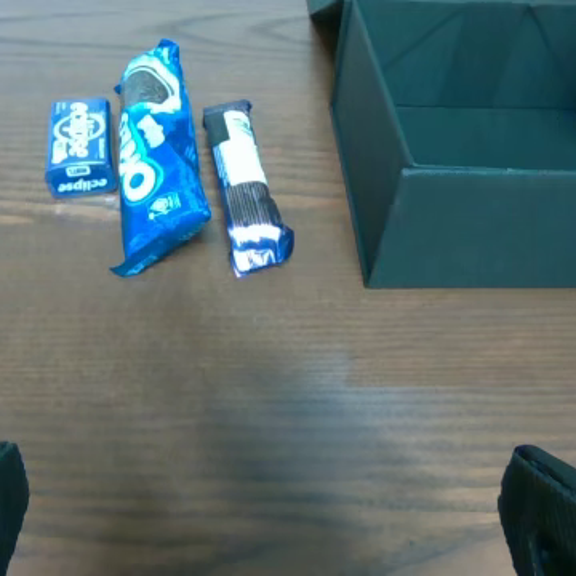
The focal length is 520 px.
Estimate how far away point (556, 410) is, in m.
0.24
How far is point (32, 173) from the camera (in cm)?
33.2
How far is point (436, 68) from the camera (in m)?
0.37
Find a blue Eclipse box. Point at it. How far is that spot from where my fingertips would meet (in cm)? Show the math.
Where the fingertips would meet: at (255, 472), depth ≈ 9.5 cm
Blue Eclipse box: at (80, 162), depth ≈ 30.4 cm
Forward = object depth - fingertip depth = 30.4 - 9.5 = 20.9 cm
Right of the fingertips ≈ -10.5 cm
Down from the fingertips ≈ -10.8 cm
Total distance = sqrt(forward^2 + right^2 + down^2) = sqrt(20.9^2 + (-10.5)^2 + (-10.8)^2) = 25.8 cm
